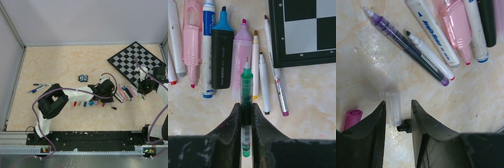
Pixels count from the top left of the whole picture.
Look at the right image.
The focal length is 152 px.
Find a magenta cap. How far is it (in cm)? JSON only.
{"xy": [352, 119], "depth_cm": 13.7}
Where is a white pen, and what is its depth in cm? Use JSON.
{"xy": [429, 56], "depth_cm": 15.1}
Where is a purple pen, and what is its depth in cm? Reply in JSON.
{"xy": [406, 47], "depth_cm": 13.6}
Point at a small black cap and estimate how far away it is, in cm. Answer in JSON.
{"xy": [404, 126], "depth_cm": 17.5}
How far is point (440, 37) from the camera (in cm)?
14.5
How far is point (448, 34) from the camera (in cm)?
15.1
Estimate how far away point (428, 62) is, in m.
0.15
